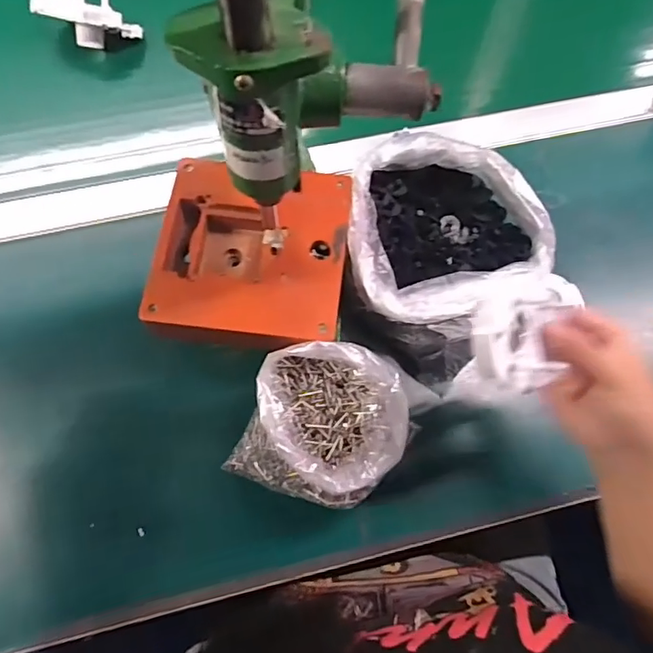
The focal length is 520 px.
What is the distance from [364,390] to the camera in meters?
0.40

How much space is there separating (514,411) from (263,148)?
0.31 m

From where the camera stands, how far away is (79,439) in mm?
423

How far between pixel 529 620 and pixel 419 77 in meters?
0.29

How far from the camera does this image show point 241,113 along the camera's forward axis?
0.25 metres

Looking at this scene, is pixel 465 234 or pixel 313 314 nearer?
pixel 313 314

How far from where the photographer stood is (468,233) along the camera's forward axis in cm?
49.7

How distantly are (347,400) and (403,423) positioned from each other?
0.05 meters

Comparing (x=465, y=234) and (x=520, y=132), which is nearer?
(x=465, y=234)

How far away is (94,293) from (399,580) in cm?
37.5

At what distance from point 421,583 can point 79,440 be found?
0.30 metres

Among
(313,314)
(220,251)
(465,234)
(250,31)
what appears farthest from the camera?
(465,234)

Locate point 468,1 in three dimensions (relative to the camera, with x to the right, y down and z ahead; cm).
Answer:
(26.1, -60.1, 95.6)

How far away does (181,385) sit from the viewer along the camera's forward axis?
0.44 m

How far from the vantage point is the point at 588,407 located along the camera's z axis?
334 millimetres

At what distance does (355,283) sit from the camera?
0.43m

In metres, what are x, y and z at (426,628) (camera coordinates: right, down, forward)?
(0.056, 0.170, 0.292)

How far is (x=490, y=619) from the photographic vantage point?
28.1 cm

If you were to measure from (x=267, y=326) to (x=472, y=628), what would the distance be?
23.8 cm

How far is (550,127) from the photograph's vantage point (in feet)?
1.87

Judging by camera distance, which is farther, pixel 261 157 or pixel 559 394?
pixel 559 394

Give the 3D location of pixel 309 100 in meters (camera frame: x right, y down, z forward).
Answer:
(-0.009, -0.120, 0.276)

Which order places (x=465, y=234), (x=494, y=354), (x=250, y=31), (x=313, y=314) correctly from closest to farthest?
(x=250, y=31), (x=494, y=354), (x=313, y=314), (x=465, y=234)
